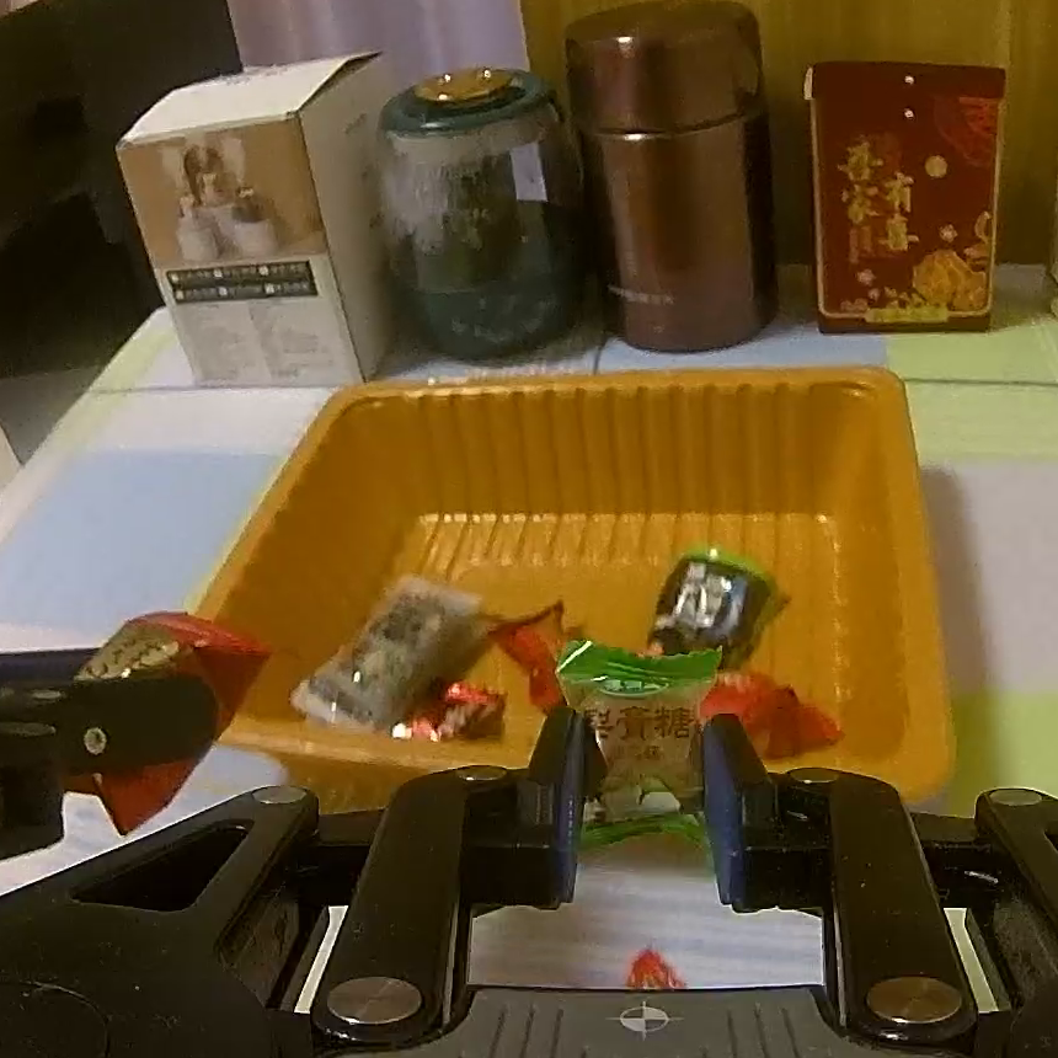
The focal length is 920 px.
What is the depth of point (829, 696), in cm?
34.8
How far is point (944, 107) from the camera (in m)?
0.44
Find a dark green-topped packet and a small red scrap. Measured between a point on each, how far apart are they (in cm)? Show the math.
Dark green-topped packet: at (705, 604), depth ≈ 36.4 cm
Small red scrap: at (648, 967), depth ≈ 27.0 cm
Difference across the image ≈ 11.2 cm
Depth difference = 36.4 - 27.0 = 9.4 cm
Distance = √(difference across the image² + depth difference²) = √(11.2² + 9.4²) = 14.6 cm
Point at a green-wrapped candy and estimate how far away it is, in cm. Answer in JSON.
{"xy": [640, 726], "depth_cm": 13.7}
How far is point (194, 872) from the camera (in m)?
0.08
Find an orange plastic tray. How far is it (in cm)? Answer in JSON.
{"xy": [620, 425], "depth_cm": 41.6}
